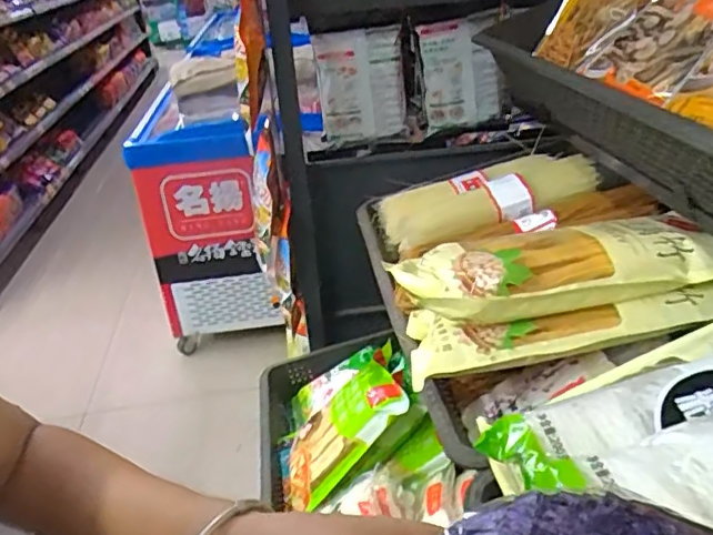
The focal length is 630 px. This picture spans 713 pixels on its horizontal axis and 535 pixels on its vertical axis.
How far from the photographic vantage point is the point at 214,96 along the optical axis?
256.0 centimetres

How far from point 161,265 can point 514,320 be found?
1.775m

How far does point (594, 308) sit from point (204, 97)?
7.566 feet

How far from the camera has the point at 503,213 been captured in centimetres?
81.8

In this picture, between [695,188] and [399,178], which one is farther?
[399,178]

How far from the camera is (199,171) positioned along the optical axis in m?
2.048

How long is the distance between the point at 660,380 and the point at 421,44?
0.765 metres

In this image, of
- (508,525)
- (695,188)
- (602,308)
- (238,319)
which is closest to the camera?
(508,525)

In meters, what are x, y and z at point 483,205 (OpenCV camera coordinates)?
(0.169, -0.082, 0.841)

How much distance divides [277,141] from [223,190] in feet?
3.374

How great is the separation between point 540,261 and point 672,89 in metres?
0.225

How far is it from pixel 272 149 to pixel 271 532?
839 millimetres

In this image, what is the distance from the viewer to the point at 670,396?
0.426 meters

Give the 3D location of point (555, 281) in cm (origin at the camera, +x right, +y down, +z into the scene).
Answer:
(18.1, 1.3, 57.6)

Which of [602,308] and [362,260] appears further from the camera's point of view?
[362,260]

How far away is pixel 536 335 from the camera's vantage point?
0.586 metres

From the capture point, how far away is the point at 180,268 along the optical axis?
2.150m

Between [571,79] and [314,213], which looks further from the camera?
[314,213]

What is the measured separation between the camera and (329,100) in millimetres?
1048

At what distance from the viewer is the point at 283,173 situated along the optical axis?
107.2cm

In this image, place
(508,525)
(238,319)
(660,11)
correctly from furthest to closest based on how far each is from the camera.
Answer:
1. (238,319)
2. (660,11)
3. (508,525)

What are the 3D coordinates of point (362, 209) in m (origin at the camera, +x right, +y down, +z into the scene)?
(0.010, -0.092, 1.000)

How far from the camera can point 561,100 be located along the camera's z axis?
71.8cm
